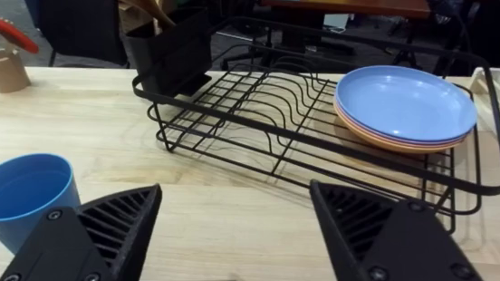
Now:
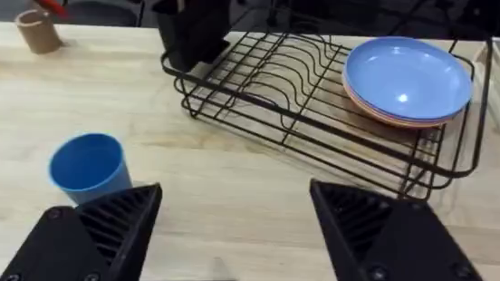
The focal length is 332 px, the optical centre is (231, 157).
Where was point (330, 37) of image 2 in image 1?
[315, 74]
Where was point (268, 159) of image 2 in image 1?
[257, 192]
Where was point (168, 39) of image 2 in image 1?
[142, 63]
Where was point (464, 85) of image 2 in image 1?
[466, 108]
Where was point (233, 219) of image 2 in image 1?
[215, 265]
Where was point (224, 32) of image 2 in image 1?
[205, 65]
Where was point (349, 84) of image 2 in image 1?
[342, 109]
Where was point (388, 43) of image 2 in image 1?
[379, 72]
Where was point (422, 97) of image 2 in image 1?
[422, 122]
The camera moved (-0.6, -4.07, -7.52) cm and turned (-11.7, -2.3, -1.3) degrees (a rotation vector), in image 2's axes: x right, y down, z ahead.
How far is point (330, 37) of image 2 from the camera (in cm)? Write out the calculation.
Match in image 1: (315, 74)
Lens distortion: small
With the camera's turn undone = (315, 74) rotated by (11.7, 2.3, 1.3) degrees = (339, -2)
Shift in y = -2 - 37 = -39 px
Pixels from centre = -2 - 157 = -159 px
Depth = (focal length · move down - pixels from centre · move ahead) / shift = (332 · (-4.07) - (-159) · (-7.52)) / (-39) = (-1351.24 - 1195.68) / (-39) = -2546.92 / (-39) = 65.3 cm
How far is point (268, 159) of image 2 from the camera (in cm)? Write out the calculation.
Match in image 1: (257, 192)
Lens distortion: small
With the camera's turn undone = (257, 192) rotated by (11.7, 2.3, 1.3) degrees = (270, 125)
Shift in y = 125 - 159 = -34 px
Pixels from centre = 125 - 157 = -32 px
Depth = (focal length · move down - pixels from centre · move ahead) / shift = (332 · (-4.07) - (-32) · (-7.52)) / (-34) = (-1351.24 - 240.64) / (-34) = -1591.88 / (-34) = 46.8 cm
